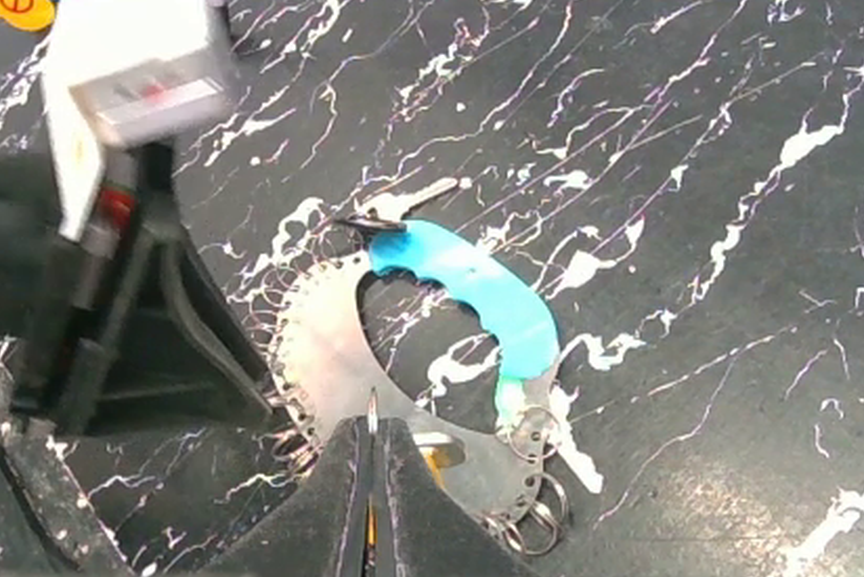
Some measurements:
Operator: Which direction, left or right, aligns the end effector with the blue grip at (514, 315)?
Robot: right
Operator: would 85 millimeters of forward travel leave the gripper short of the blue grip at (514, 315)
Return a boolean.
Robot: true
